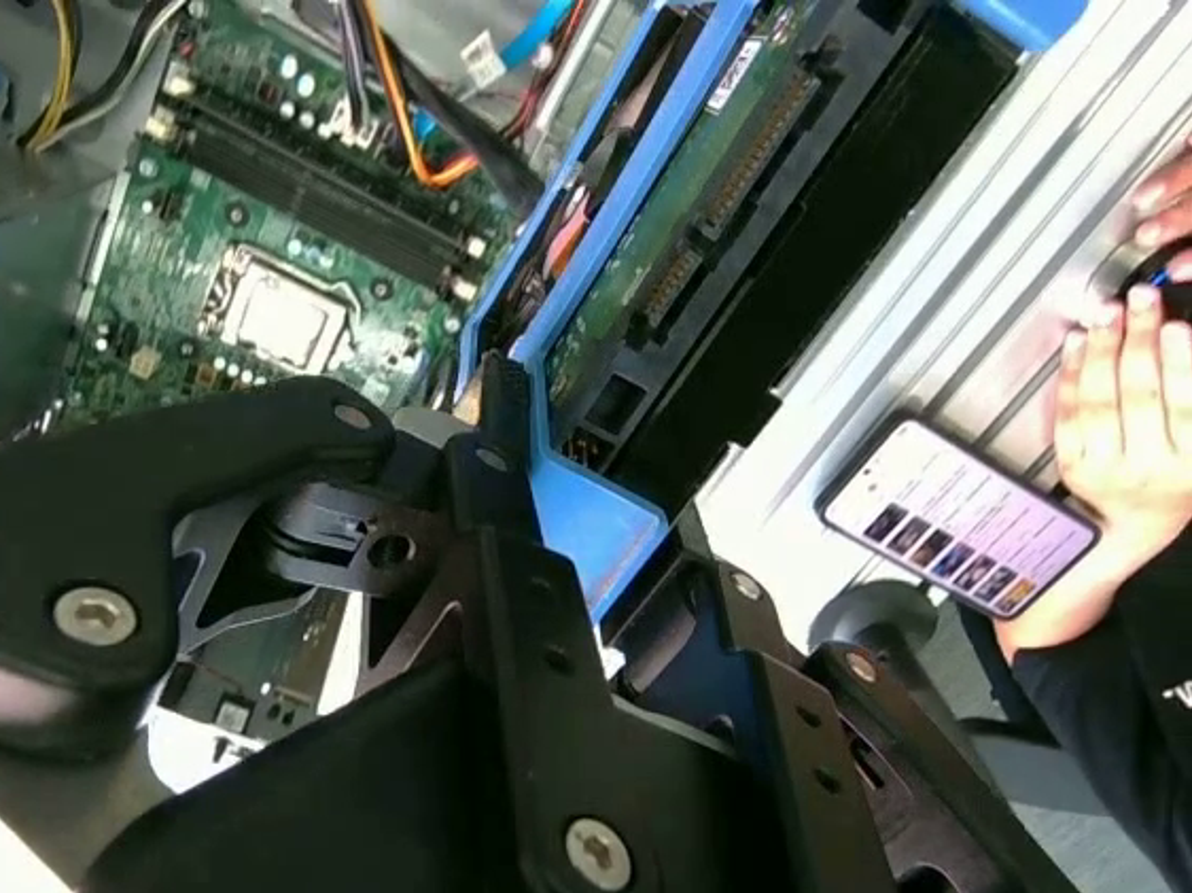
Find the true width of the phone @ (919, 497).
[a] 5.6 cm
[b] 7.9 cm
[b] 7.9 cm

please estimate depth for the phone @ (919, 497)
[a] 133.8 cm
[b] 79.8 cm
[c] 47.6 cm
[c] 47.6 cm

